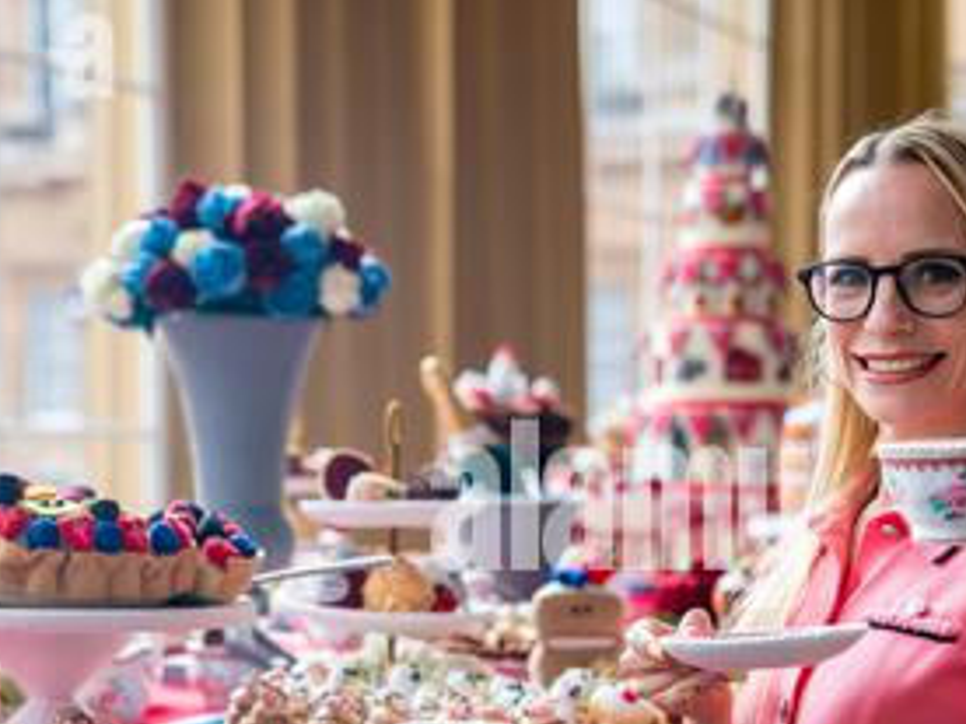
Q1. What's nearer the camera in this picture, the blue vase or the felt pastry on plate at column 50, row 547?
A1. The felt pastry on plate.

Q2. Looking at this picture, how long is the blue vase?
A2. It comes to about 0.24 m.

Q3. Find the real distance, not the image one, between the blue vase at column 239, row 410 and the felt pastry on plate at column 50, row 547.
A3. roughly 0.70 m

